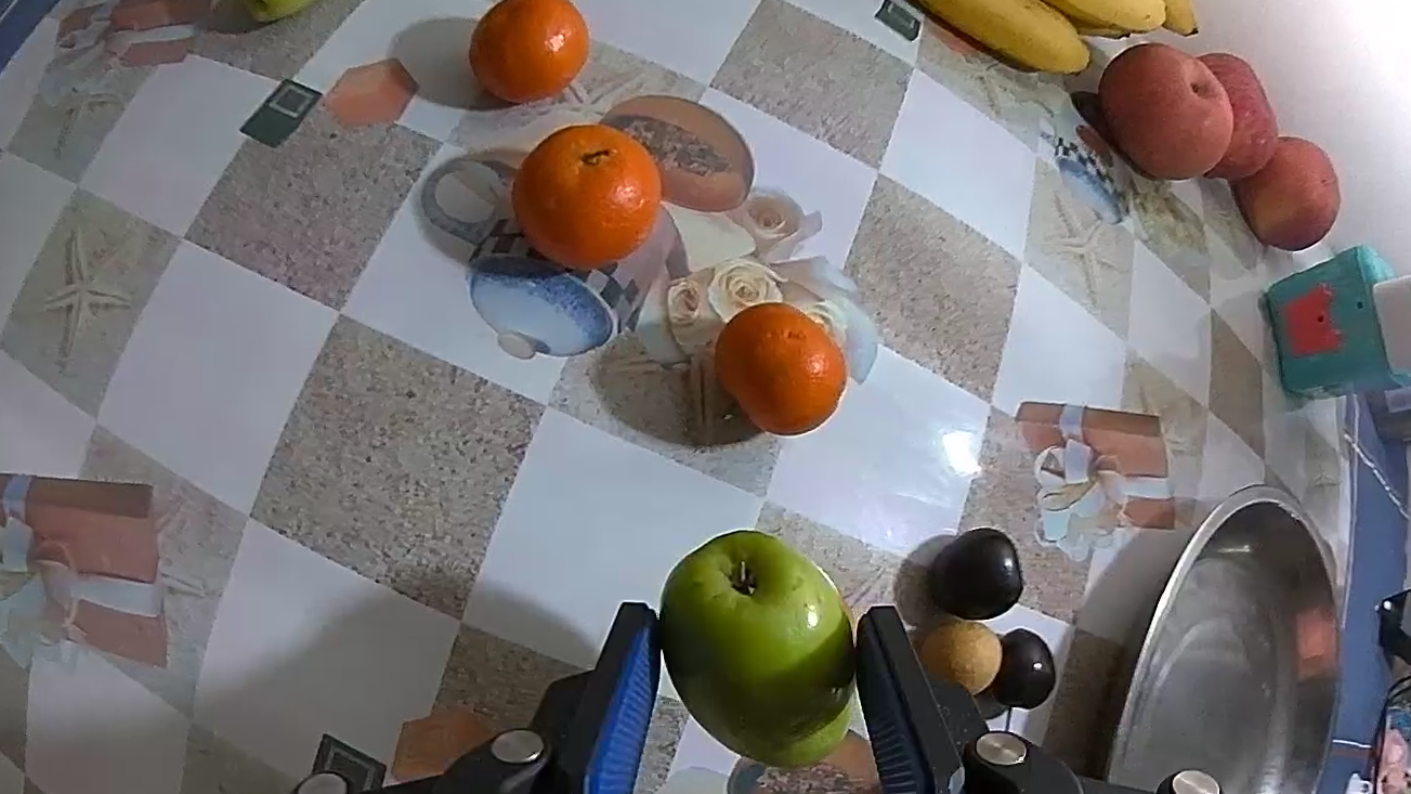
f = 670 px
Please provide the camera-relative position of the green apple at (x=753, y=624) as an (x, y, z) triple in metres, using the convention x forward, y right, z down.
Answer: (0.106, 0.001, 0.029)
